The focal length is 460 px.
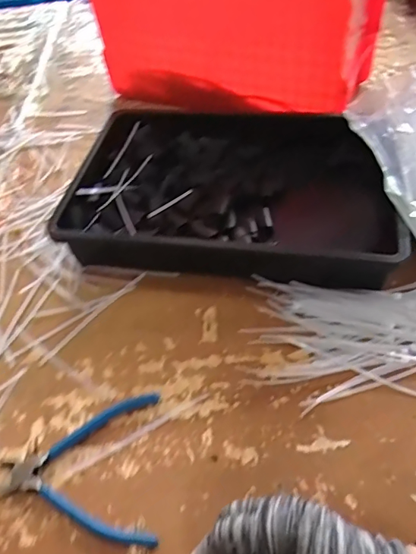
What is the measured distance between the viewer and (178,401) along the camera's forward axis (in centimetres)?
42.6

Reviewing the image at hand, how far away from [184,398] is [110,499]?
104mm

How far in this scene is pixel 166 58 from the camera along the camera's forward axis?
693 mm

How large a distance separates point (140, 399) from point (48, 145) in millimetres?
459

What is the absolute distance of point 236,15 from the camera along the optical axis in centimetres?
60.8

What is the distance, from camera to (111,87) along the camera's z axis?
787 millimetres

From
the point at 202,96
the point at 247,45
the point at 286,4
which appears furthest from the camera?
the point at 202,96

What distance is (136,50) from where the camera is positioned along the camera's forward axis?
0.700m

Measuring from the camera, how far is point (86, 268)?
1.758 feet

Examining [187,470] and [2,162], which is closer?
[187,470]

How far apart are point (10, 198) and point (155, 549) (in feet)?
1.570

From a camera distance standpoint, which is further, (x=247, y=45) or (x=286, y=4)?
(x=247, y=45)

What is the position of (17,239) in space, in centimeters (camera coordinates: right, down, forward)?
(-23.7, -4.7, 58.0)

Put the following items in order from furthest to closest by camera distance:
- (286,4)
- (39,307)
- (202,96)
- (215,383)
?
(202,96) → (286,4) → (39,307) → (215,383)

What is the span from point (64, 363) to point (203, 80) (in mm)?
469

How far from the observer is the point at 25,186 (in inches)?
25.46

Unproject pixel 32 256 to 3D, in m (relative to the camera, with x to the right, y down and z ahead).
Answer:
(-0.210, -0.025, 0.555)

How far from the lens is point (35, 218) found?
599 mm

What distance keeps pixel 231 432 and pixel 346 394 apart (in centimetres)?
10.7

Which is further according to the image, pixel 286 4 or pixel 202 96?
pixel 202 96

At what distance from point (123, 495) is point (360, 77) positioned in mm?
656

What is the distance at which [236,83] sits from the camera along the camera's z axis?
2.229ft

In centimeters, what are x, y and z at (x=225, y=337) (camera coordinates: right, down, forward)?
(1.7, 6.1, 46.5)
